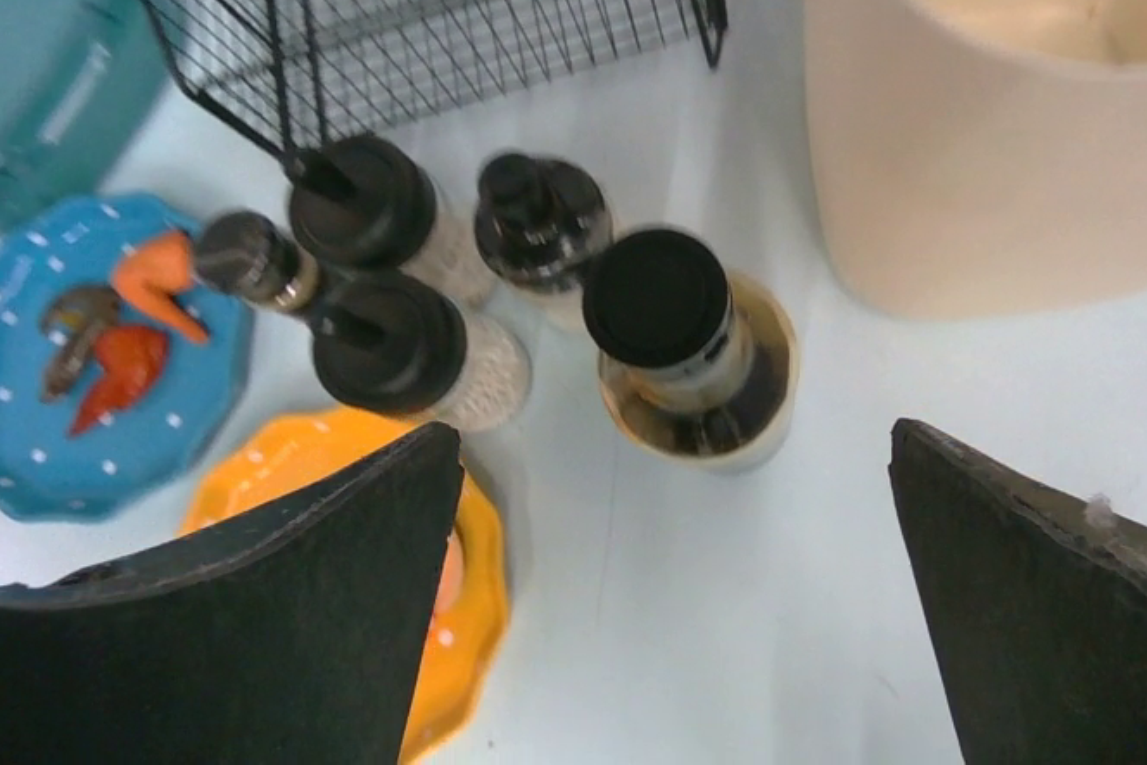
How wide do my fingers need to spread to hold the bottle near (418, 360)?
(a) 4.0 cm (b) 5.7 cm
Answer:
b
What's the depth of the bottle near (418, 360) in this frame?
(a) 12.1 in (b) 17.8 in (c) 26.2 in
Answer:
a
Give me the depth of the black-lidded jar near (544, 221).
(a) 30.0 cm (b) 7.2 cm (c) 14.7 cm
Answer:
a
